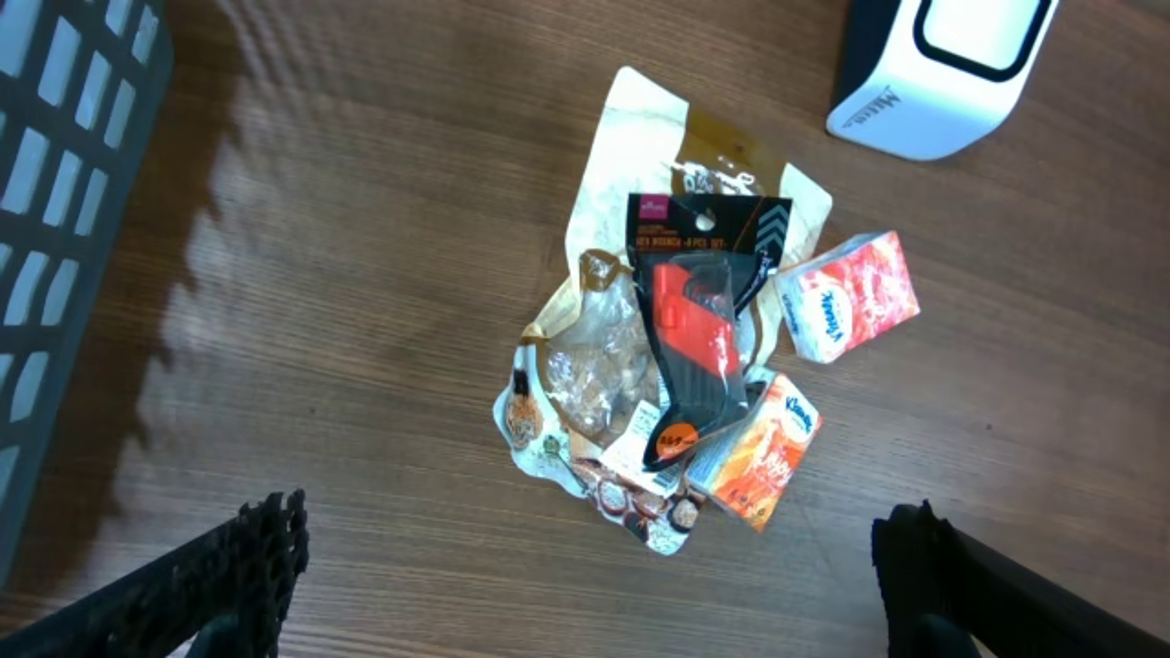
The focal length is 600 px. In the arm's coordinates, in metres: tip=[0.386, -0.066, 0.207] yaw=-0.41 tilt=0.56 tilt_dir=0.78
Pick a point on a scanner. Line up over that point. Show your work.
Scanner: pixel (942, 74)
Spot straight below the gripper: (486, 420)
Gap right in the image ~ 0.228 m
Gap up in the image ~ 0.184 m
Image right, in the arm's axes = (cos(yaw), sin(yaw)) = (cos(-0.41), sin(-0.41)) = (0.917, -0.399)
Image up, in the arm's axes = (-sin(yaw), cos(yaw)) = (0.399, 0.917)
Move = gap right * image right + gap up * image up = 0.228 * (0.917, -0.399) + 0.184 * (0.399, 0.917) = (0.282, 0.078) m
Target = tip + move = (0.386, -0.066) + (0.282, 0.078) = (0.668, 0.012) m
Distance to move = sqrt(0.282**2 + 0.078**2) = 0.293 m
Lined up already (within 0.02 m)? 0.293 >= 0.02, so no
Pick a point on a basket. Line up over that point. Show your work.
Basket: pixel (53, 201)
Spot straight below the gripper: (486, 420)
Gap right in the image ~ -0.157 m
Gap up in the image ~ 0.083 m
Image right, in the arm's axes = (cos(yaw), sin(yaw)) = (cos(-0.41), sin(-0.41)) = (0.917, -0.399)
Image up, in the arm's axes = (-sin(yaw), cos(yaw)) = (0.399, 0.917)
Move = gap right * image right + gap up * image up = -0.157 * (0.917, -0.399) + 0.083 * (0.399, 0.917) = (-0.111, 0.139) m
Target = tip + move = (0.386, -0.066) + (-0.111, 0.139) = (0.275, 0.073) m
Distance to move = sqrt((-0.111)**2 + 0.139**2) = 0.178 m
Lined up already (within 0.02 m)? 0.178 >= 0.02, so no
